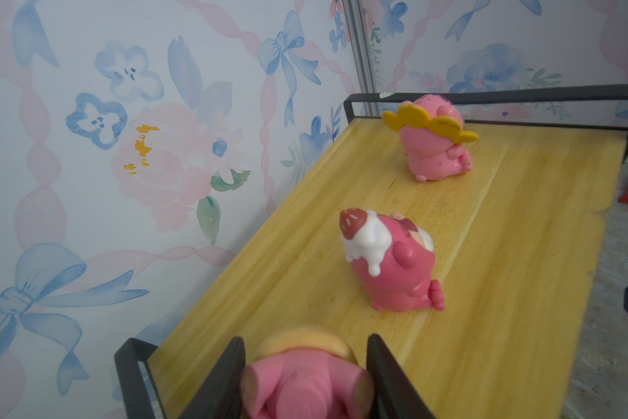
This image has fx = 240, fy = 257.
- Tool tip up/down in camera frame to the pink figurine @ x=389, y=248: Up
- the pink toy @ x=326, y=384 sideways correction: Right 8 mm
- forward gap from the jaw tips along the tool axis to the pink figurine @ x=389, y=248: 17 mm
